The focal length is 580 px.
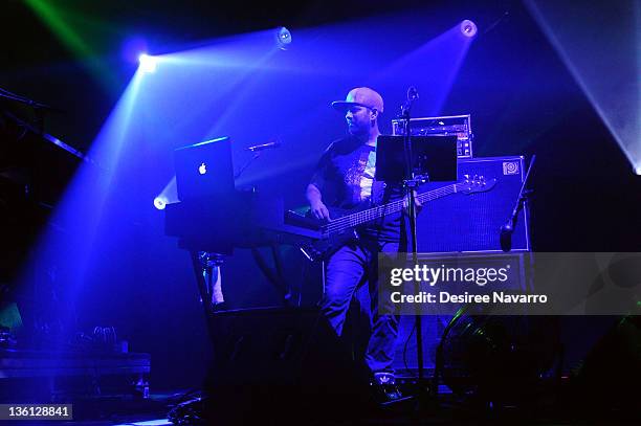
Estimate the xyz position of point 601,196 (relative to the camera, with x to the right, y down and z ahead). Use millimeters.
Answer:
(2563, -153, 5320)

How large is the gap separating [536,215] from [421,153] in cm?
240

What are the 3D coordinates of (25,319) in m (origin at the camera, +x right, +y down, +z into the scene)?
(-2.24, 0.81, 4.43)

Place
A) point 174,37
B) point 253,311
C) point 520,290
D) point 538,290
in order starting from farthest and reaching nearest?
point 174,37 → point 538,290 → point 520,290 → point 253,311

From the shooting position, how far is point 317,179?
4363mm

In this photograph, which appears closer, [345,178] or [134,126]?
[345,178]

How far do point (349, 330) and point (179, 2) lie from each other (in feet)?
11.6

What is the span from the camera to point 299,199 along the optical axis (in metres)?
5.98

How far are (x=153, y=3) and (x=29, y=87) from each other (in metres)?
1.64

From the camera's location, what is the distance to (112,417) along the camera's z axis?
12.4ft

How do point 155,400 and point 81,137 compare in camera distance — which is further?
point 81,137

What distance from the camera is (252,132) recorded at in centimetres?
627

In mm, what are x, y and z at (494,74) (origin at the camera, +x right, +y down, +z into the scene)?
(1750, -1388, 5859)

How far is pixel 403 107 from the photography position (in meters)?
3.55

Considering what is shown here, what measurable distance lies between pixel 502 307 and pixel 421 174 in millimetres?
1060

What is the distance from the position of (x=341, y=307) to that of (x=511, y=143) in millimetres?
2792

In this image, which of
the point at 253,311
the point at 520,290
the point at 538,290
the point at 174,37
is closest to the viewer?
the point at 253,311

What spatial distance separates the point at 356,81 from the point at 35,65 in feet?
11.0

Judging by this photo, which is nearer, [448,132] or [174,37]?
[448,132]

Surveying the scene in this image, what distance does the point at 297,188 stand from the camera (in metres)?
5.99

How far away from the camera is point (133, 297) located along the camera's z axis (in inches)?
228

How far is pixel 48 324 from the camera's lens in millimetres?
4582

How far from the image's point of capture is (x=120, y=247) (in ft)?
18.9
